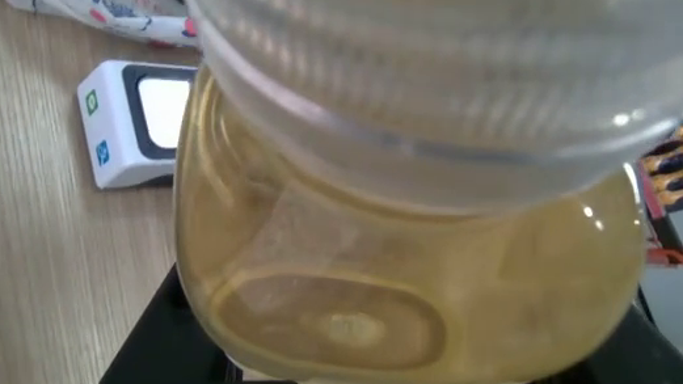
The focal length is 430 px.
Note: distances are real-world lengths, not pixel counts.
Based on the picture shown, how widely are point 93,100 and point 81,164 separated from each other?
0.176ft

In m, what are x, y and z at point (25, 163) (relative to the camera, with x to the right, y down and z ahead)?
(-0.240, -0.022, 0.316)

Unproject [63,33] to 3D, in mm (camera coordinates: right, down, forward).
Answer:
(-248, -142, 374)

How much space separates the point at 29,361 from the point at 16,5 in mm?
286

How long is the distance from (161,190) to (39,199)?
9.9cm

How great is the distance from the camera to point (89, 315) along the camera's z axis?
312 mm

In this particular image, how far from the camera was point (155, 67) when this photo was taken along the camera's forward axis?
1.186 ft

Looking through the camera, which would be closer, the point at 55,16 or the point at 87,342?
the point at 87,342

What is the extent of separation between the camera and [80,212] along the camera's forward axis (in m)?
0.333

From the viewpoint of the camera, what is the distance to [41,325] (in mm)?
287

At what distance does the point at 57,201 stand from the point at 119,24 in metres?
0.155

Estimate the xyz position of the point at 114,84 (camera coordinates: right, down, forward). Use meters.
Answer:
(-0.180, -0.085, 0.334)

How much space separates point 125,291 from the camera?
33.7 cm

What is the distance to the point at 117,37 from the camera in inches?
16.26

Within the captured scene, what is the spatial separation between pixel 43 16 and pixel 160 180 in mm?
176

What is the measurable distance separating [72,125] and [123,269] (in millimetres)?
129

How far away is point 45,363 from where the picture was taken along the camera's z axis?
28.2 cm

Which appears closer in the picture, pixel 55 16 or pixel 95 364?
pixel 95 364

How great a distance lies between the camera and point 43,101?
13.44 inches

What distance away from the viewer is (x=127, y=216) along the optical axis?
0.361 m
